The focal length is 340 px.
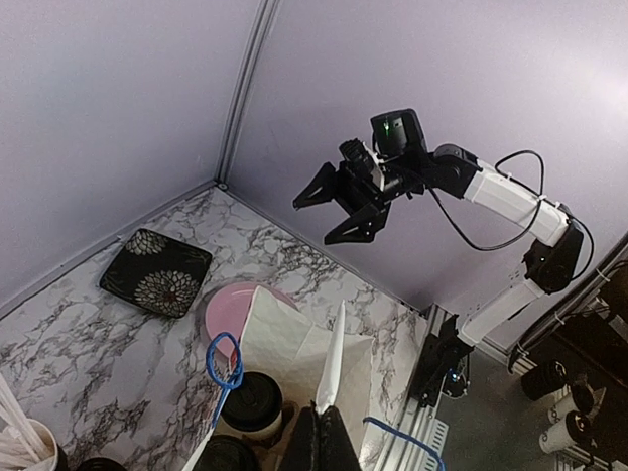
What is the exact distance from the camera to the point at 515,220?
1.508ft

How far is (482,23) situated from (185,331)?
0.844 meters

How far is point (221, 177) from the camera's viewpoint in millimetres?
1006

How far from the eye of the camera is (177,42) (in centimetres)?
56.9

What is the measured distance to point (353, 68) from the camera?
2.333 feet

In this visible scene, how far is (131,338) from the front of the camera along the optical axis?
0.537 m

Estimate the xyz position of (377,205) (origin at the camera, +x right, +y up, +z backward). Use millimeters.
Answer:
(84, 40, -444)

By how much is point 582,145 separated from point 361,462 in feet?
2.505

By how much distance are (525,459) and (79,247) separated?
113.5 cm

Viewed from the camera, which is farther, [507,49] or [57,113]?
[507,49]

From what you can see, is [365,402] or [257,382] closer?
[365,402]

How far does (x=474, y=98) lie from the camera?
624 mm

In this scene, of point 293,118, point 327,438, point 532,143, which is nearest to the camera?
point 327,438

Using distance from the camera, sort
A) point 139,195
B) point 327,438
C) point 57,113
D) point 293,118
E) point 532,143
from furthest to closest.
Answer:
point 293,118, point 139,195, point 532,143, point 57,113, point 327,438

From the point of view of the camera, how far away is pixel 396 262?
0.890 metres

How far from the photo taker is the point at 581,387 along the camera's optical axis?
63.8cm

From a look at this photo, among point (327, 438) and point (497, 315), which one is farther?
point (497, 315)

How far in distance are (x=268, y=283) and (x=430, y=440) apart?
48.8 centimetres

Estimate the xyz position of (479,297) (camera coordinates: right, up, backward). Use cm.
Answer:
(43.8, -16.1, -81.9)

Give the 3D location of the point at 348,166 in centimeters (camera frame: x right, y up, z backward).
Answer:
(4.8, 9.6, -47.1)

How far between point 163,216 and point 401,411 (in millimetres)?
709

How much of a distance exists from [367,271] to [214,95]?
2.042 feet

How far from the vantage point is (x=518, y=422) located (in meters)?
0.658
